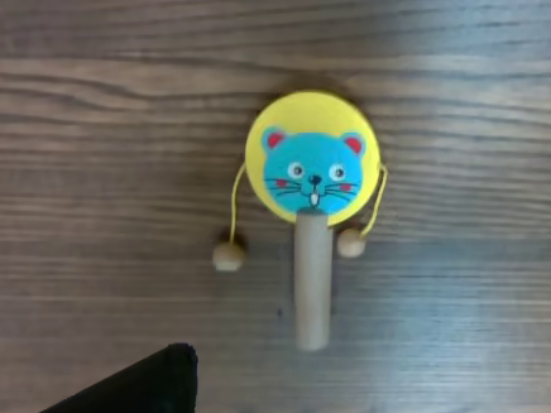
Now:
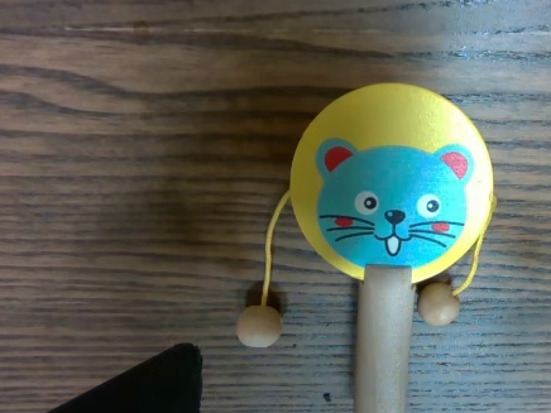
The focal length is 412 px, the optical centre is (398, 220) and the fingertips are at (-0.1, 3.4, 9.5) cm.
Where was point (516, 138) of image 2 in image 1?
[402, 128]
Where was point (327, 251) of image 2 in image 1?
[271, 204]
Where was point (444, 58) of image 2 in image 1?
[348, 74]
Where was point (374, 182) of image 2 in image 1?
[300, 156]
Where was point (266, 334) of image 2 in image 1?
[231, 260]
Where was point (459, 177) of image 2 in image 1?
[356, 154]
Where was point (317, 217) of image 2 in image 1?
[263, 180]
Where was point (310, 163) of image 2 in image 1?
[257, 143]
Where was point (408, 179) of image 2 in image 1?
[323, 155]
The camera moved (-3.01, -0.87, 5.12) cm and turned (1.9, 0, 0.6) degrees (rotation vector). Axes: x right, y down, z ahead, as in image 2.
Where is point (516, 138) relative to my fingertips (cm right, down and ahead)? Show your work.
In image 1: (402, 128)
Lens distortion: small
With the camera's turn undone = (402, 128) rotated by (-1.9, 0, -0.6) degrees = (401, 142)
Shift in x = 401 - 516 = -115 px
Pixels from centre = 401 - 398 = 3 px
Depth = (focal length × move right - pixels from centre × move ahead) / shift = (412 × (-3.01) - 3 × 5.12) / (-115) = (-1240.12 - 15.36) / (-115) = -1255.48 / (-115) = 10.9 cm
Right of the camera = (x - centre x) × depth / focal length = (516 - 398) × 10.9 / 412 = 3.1 cm
Down from the camera = (y - centre y) × depth / focal length = (138 - 220) × 10.9 / 412 = -2.2 cm
From the fingertips = (right, down, depth) - fingertips = (3.1, -2.2, 10.9) - (-0.1, 3.4, 9.5) = (3.2, -5.6, 1.4) cm
Would the fingertips close on that exact spot? no
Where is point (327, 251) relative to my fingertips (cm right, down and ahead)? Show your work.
In image 1: (271, 204)
Lens distortion: small
With the camera's turn undone = (271, 204) rotated by (-1.9, 0, -0.6) degrees = (271, 219)
Shift in x = 271 - 327 = -56 px
Pixels from centre = 271 - 398 = -127 px
Depth = (focal length × move right - pixels from centre × move ahead) / shift = (412 × (-3.01) - (-127) × 5.12) / (-56) = (-1240.12 - (-650.24)) / (-56) = -589.88 / (-56) = 10.5 cm
Right of the camera = (x - centre x) × depth / focal length = (327 - 398) × 10.5 / 412 = -1.8 cm
Down from the camera = (y - centre y) × depth / focal length = (251 - 220) × 10.5 / 412 = 0.8 cm
From the fingertips = (right, down, depth) - fingertips = (-1.8, 0.8, 10.5) - (-0.1, 3.4, 9.5) = (-1.7, -2.6, 1.0) cm
Would the fingertips close on that exact spot? no
